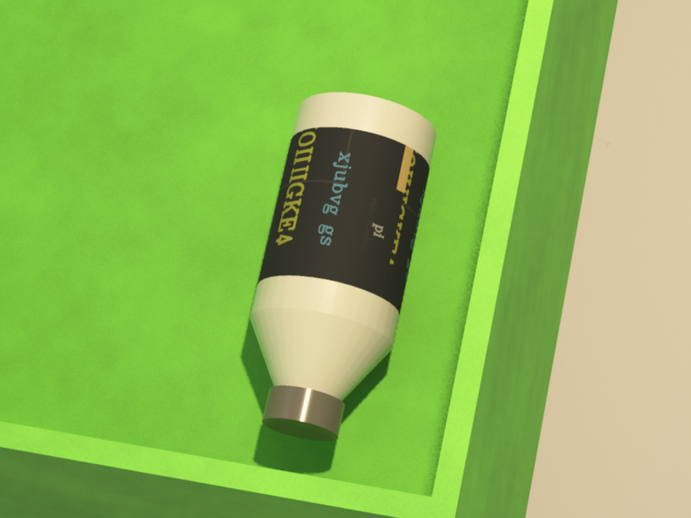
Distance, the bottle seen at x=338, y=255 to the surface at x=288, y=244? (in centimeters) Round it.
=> Approx. 2 cm
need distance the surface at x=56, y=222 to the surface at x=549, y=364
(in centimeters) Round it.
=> Approx. 22 cm
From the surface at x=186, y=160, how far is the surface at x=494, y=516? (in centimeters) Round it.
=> Approx. 25 cm
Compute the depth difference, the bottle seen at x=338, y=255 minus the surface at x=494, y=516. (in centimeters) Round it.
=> Approx. 10 cm
